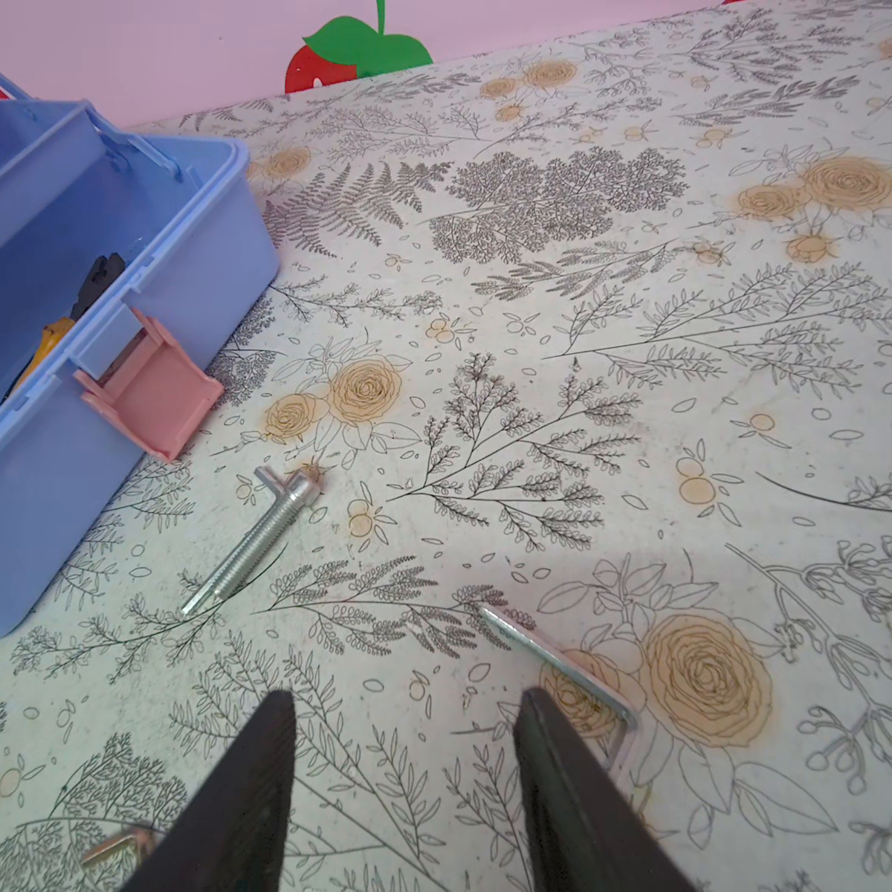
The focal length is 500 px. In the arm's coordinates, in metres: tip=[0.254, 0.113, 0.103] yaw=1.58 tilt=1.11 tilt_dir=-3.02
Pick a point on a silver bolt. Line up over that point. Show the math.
Silver bolt: at (298, 490)
Spot straight below the gripper: (458, 765)
Offset right in the picture ≈ -0.063 m
Offset up in the picture ≈ 0.099 m
Picture right, in the arm's axes = (cos(yaw), sin(yaw)) = (cos(1.58), sin(1.58)) = (-0.009, 1.000)
Picture up, in the arm's axes = (-sin(yaw), cos(yaw)) = (-1.000, -0.009)
Move = offset right · picture right + offset up · picture up = -0.063 · (-0.009, 1.000) + 0.099 · (-1.000, -0.009) = (-0.098, -0.064) m
Target = tip + move = (0.254, 0.113) + (-0.098, -0.064) = (0.156, 0.049) m
Distance to move = √((-0.098)² + (-0.064)²) = 0.117 m
Lined up before the move (within 0.02 m)? 0.117 ≥ 0.02, so no
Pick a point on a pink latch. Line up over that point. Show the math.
Pink latch: at (154, 395)
Spot straight below the gripper: (458, 765)
Offset right in the picture ≈ -0.137 m
Offset up in the picture ≈ 0.147 m
Picture right, in the arm's axes = (cos(yaw), sin(yaw)) = (cos(1.58), sin(1.58)) = (-0.009, 1.000)
Picture up, in the arm's axes = (-sin(yaw), cos(yaw)) = (-1.000, -0.009)
Move = offset right · picture right + offset up · picture up = -0.137 · (-0.009, 1.000) + 0.147 · (-1.000, -0.009) = (-0.146, -0.138) m
Target = tip + move = (0.254, 0.113) + (-0.146, -0.138) = (0.108, -0.025) m
Distance to move = √((-0.146)² + (-0.138)²) = 0.201 m
Lined up before the move (within 0.02 m)? 0.201 ≥ 0.02, so no
